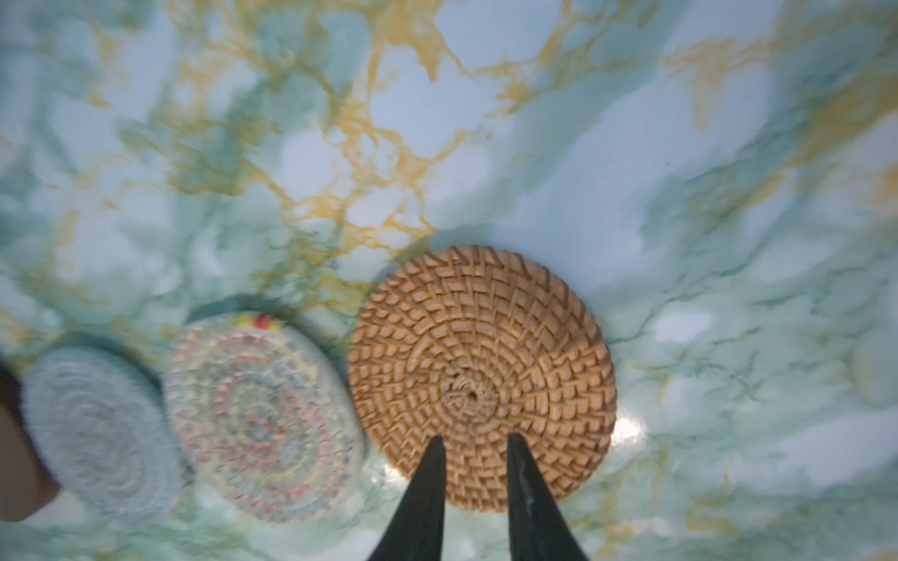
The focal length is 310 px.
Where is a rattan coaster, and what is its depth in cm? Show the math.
Position in the image: (478, 351)
Opposite edges: (356, 406), (607, 350)
Apparent span = sqrt((607 - 356)^2 + (406 - 350)^2) = 257 px
Physical span: about 10.0 cm
Depth = focal length * physical span / apparent span = 310 * 10.0 / 257 = 12.1 cm
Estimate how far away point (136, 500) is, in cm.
17.1
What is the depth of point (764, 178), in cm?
9.3
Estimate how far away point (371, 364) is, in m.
0.124
